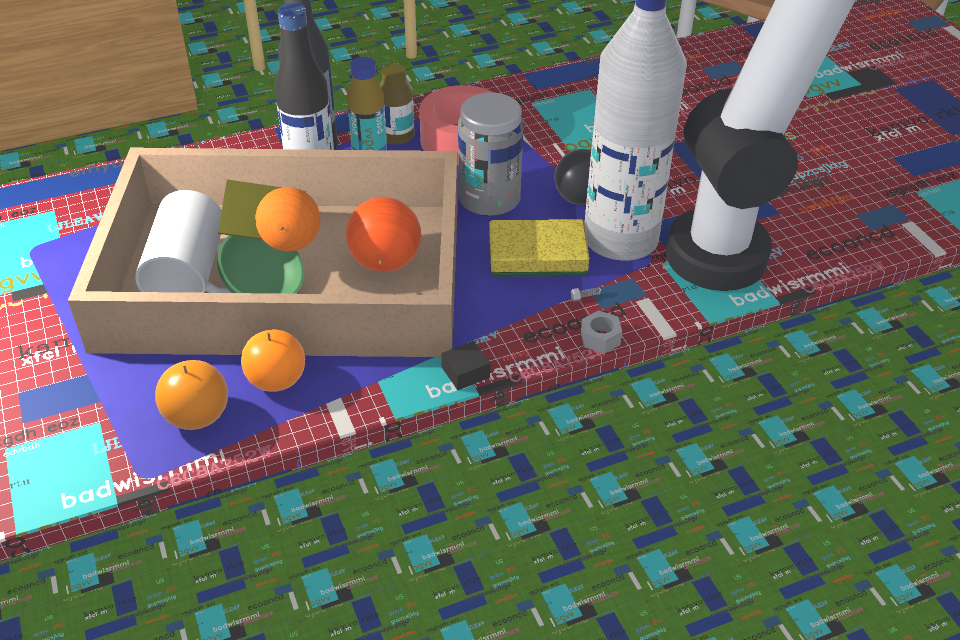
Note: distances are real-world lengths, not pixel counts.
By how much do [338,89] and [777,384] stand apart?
1.30 meters

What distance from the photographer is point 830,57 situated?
5.132ft

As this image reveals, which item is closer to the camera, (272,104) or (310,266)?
(310,266)

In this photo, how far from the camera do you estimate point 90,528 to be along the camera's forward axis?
1.00 meters

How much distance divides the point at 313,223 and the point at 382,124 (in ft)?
0.78

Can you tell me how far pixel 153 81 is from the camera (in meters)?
2.47

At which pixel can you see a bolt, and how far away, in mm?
[584,293], 1189 mm

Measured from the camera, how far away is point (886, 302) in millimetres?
2108

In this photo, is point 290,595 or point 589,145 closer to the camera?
point 589,145

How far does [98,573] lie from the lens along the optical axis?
1659mm

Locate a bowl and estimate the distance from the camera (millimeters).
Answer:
(258, 267), 1198 millimeters

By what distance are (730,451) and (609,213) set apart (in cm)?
77.6

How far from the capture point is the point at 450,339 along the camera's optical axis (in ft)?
3.65

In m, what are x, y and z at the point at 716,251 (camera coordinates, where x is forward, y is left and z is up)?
(1.195, -0.260, 0.075)

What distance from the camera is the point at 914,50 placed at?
158.0cm

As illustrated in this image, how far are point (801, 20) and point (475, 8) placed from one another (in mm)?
2018

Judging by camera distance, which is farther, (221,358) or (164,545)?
(164,545)

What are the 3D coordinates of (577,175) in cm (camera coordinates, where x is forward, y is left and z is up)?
(126.7, -11.4, 16.8)

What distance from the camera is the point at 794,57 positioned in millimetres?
1035
